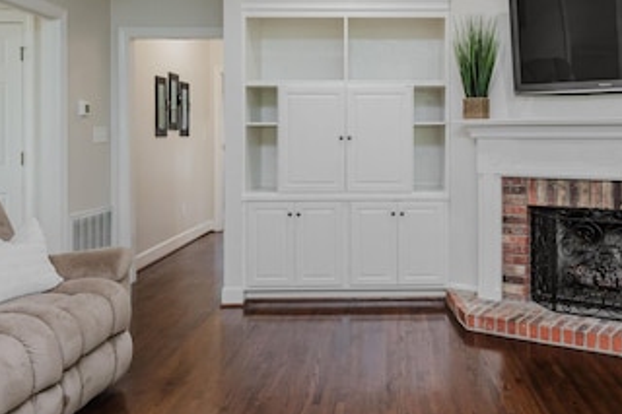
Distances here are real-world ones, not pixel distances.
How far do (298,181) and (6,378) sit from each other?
9.13ft

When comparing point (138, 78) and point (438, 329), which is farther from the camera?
point (138, 78)

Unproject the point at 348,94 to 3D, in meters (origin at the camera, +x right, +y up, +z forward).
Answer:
(0.28, 0.81, 4.81)

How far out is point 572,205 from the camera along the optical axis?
4.04 metres

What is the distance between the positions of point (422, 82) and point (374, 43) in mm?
591

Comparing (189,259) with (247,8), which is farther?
(189,259)

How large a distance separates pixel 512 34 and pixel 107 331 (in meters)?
2.96

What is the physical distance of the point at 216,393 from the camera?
3258 mm

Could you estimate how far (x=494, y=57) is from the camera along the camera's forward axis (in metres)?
4.32

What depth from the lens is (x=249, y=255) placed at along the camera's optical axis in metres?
4.97

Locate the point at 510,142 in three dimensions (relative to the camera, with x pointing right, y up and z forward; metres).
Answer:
(1.31, 0.42, 4.25)

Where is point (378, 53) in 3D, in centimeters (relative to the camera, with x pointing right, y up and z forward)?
(53, 119, 513)

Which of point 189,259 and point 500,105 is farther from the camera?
point 189,259

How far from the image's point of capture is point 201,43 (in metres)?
8.46

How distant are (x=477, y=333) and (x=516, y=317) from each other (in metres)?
0.26

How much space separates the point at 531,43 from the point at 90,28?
3.33 m

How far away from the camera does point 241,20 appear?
16.0 feet

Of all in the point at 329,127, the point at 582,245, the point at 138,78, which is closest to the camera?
the point at 582,245

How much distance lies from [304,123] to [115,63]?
1.84 m

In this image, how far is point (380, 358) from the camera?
3.63 m

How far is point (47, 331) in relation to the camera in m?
2.69

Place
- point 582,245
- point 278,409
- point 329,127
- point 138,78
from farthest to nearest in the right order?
point 138,78 > point 329,127 > point 582,245 > point 278,409

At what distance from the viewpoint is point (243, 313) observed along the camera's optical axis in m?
4.76
